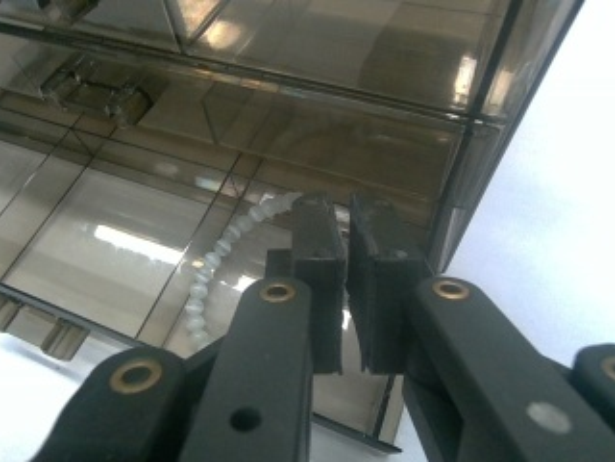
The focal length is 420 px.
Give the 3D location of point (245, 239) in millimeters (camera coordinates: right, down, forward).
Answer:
(-24, 3, 159)

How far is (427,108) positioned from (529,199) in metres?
0.10

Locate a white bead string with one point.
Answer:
(220, 255)

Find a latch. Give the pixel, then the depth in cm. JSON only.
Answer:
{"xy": [95, 91], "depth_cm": 12.6}

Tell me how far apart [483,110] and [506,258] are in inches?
3.23

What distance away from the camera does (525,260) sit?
0.495 feet

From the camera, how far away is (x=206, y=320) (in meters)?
0.14

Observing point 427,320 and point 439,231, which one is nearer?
point 427,320

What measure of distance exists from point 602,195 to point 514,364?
0.14m

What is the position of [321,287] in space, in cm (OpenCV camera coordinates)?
(0.3, 1.1, 8.0)

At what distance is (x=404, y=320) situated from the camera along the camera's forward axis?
0.08 meters

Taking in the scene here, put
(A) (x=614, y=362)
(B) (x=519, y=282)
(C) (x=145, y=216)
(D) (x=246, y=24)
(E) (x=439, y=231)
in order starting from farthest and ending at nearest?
(C) (x=145, y=216)
(B) (x=519, y=282)
(E) (x=439, y=231)
(D) (x=246, y=24)
(A) (x=614, y=362)

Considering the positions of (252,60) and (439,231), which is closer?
(252,60)

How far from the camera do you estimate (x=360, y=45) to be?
0.09 metres

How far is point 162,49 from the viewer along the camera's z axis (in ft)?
0.35

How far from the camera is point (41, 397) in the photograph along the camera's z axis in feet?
0.44

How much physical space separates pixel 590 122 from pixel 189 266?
0.18 metres

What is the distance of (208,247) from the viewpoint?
0.521ft

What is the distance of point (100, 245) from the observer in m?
0.16
